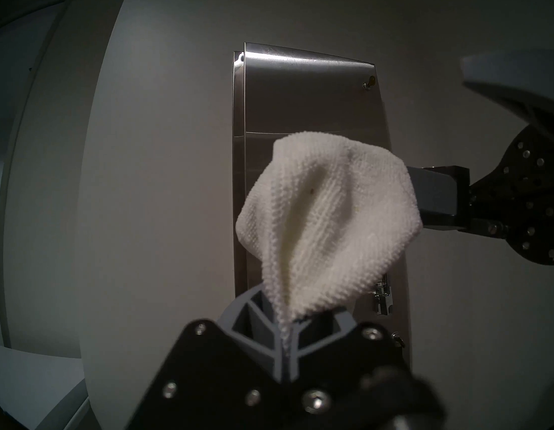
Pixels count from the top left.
distance from camera to the spot at (448, 22)?
[a] 14 inches
[b] 22 inches
[c] 6 inches
[d] 9 inches
b
Which has more distance from the camera: the spot at (345, 45) or the spot at (358, 128)?
[a] the spot at (358, 128)
[b] the spot at (345, 45)
b
How do the spot at (185, 269) and the spot at (346, 8) compare, which is closer to the camera?
[a] the spot at (185, 269)
[b] the spot at (346, 8)
a
What's the range from the camera to the spot at (505, 143)?
[a] 81 inches
[b] 39 inches
[c] 19 inches
c
Give me the range from the camera to the spot at (92, 277).
[a] 135 inches
[b] 15 inches
[c] 65 inches
[d] 31 inches
b
Could you work out the distance between the spot at (358, 128) and the spot at (345, 45)?
[a] 8 inches
[b] 11 inches
b
